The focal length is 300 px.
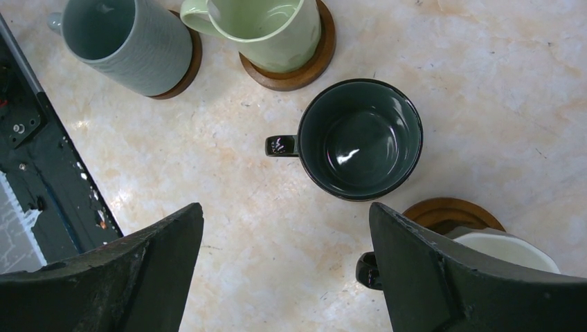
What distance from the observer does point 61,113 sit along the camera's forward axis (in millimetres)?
413

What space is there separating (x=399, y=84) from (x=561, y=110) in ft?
0.47

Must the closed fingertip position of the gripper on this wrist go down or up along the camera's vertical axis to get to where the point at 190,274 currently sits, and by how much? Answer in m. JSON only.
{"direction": "down", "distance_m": 0.026}

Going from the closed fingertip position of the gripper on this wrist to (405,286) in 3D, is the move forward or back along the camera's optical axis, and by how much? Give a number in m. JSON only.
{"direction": "back", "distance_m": 0.046}

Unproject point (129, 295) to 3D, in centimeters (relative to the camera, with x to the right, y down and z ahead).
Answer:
(-4.4, 3.4, 7.9)

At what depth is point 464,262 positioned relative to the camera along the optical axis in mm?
78

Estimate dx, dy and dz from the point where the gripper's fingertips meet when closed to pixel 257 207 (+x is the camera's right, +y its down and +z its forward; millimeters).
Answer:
(-37, 24, 189)

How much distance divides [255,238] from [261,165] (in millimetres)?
83

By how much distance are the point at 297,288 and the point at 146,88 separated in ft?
0.92

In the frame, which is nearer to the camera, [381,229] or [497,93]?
[381,229]

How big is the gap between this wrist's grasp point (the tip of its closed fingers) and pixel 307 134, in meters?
0.11

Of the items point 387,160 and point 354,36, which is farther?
point 354,36

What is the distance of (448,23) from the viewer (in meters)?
0.29

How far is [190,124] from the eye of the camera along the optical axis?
0.36 metres

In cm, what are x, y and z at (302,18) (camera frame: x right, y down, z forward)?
(0.7, -12.1, 24.2)

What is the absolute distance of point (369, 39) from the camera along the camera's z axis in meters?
0.31

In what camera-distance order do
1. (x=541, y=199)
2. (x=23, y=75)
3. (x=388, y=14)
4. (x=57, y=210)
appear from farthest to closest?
(x=23, y=75) → (x=57, y=210) → (x=388, y=14) → (x=541, y=199)

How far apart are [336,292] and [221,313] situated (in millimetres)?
138

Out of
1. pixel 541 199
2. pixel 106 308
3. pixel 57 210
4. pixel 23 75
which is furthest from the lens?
pixel 23 75

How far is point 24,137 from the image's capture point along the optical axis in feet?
1.36

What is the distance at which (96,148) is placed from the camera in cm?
39.6

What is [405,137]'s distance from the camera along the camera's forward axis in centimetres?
25.6

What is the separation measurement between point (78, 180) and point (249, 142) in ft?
0.82

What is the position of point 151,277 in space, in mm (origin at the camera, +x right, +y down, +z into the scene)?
(-44, 34, 92)

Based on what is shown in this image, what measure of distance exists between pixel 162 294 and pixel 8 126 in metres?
0.49

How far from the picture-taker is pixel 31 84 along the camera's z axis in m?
0.43

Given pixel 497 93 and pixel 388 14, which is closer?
pixel 497 93
